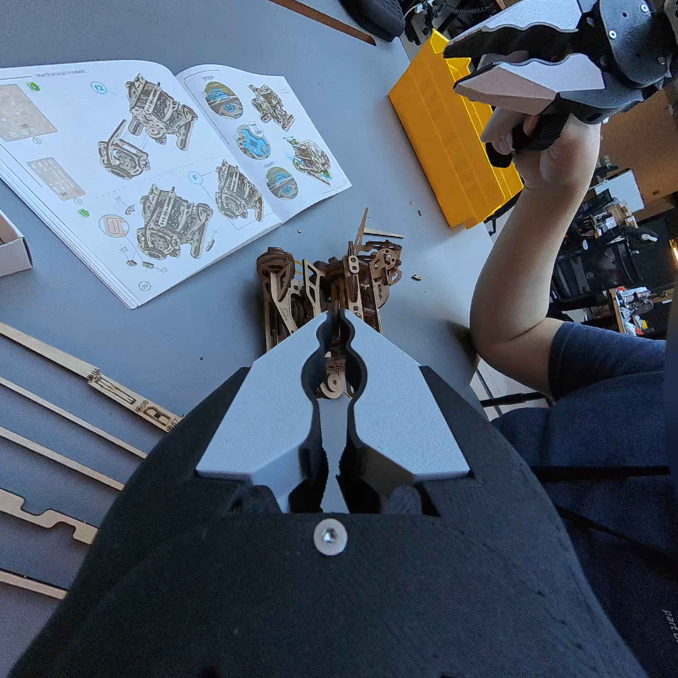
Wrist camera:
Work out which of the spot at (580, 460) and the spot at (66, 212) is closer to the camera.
The spot at (66, 212)

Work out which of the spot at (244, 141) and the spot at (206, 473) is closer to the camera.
The spot at (206, 473)

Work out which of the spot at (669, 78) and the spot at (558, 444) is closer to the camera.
The spot at (669, 78)

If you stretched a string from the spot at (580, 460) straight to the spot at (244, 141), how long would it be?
18.0 inches

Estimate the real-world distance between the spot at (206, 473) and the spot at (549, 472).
14.4 inches

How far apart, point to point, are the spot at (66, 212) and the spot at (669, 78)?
16.4 inches

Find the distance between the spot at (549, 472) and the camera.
11.9 inches

